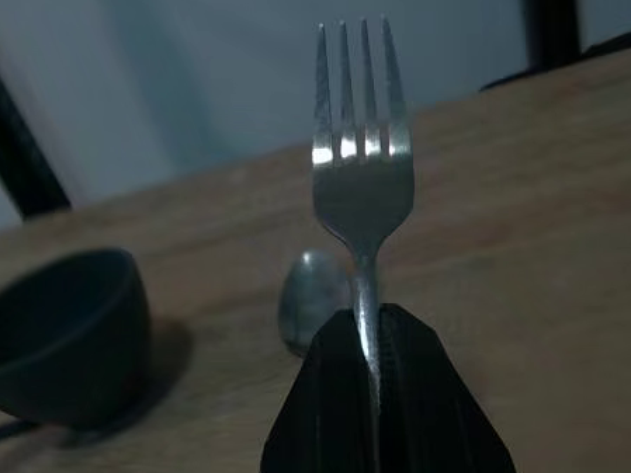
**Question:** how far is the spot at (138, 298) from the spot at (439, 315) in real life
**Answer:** 0.141 m.

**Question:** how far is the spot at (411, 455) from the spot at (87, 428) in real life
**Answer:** 0.240 m.

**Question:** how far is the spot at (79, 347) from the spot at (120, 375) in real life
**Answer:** 0.029 m.

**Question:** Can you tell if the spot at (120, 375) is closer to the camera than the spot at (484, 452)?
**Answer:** No.

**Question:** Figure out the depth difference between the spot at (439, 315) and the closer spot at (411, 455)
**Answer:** 0.200 m.

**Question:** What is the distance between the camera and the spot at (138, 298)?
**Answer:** 0.258 m.

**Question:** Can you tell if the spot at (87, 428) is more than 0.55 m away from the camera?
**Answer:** No.

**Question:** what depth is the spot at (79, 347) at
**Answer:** 0.230 m.

